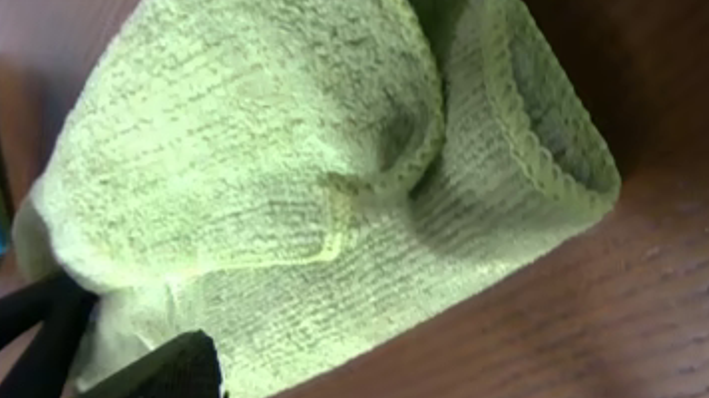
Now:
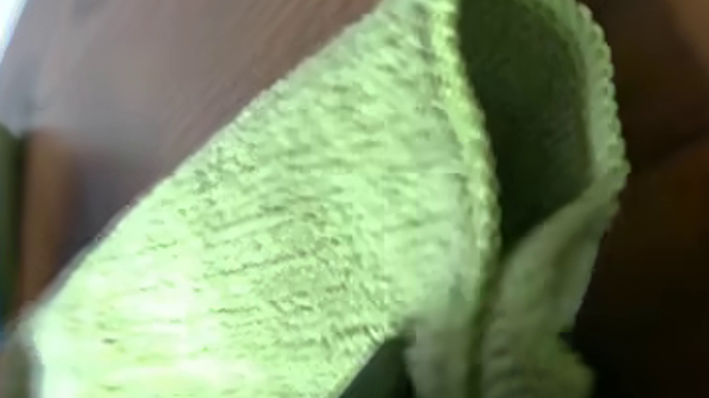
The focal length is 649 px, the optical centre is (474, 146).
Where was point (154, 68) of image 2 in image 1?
out of view
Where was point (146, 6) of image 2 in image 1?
out of view
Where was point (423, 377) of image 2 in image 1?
moved
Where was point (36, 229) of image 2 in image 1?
[10, 141]
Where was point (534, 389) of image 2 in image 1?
moved
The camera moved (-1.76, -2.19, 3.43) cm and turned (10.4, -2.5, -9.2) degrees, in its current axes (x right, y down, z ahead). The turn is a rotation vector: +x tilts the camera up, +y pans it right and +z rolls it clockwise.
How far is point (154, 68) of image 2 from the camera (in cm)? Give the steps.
Same point in image 1: out of view, so can't triangulate
Depth by eye: about 24.8 cm
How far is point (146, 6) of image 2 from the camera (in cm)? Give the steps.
Same point in image 1: out of view, so can't triangulate
Depth by eye: about 26.6 cm
